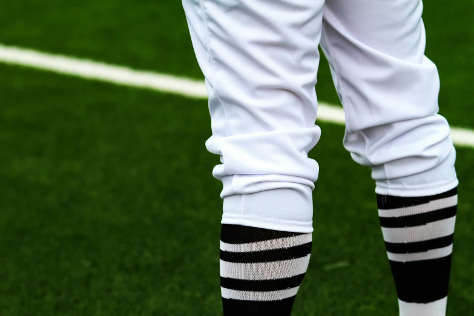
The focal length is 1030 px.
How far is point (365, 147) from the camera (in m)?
1.539
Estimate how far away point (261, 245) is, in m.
1.348
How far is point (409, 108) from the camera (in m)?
1.482
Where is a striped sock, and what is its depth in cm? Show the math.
Pixel: (419, 249)
Edges: (417, 197), (423, 315)
Apparent size = √((423 − 417)² + (315 − 197)²) = 118 px
Actual size ≈ 17.5 cm
Distance = focal length × actual size / apparent size = 1030 × 17.5 / 118 = 152.8 cm
